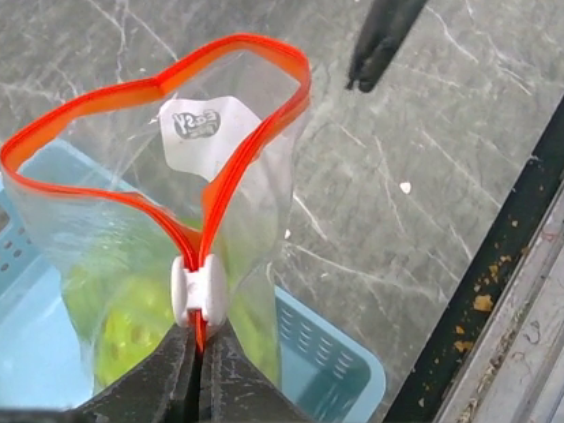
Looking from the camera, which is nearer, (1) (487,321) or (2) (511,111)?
(1) (487,321)

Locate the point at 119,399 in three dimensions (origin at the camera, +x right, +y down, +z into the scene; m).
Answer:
(-0.025, 0.028, 0.077)

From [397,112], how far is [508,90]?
0.100 meters

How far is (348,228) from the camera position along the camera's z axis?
17.12 inches

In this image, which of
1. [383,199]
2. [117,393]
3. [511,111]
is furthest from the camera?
[511,111]

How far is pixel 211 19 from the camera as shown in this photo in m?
0.547

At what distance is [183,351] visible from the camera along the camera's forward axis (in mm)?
103

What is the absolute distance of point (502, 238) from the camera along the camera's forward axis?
0.448 meters

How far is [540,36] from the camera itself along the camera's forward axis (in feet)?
1.725

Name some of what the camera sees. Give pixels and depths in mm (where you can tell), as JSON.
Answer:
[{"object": "white slider", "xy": [199, 298], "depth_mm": 115}, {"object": "orange zipper", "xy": [258, 45]}]

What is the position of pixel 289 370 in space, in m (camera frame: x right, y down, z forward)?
(0.005, 0.114, 0.377)

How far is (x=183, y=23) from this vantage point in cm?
54.7

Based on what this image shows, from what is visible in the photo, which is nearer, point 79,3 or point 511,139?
point 511,139

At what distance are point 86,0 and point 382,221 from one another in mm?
392

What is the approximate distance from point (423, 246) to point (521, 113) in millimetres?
156

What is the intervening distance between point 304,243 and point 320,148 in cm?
9.2

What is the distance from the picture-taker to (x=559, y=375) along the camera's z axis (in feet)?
1.243

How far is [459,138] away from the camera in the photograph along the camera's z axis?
1.555 ft
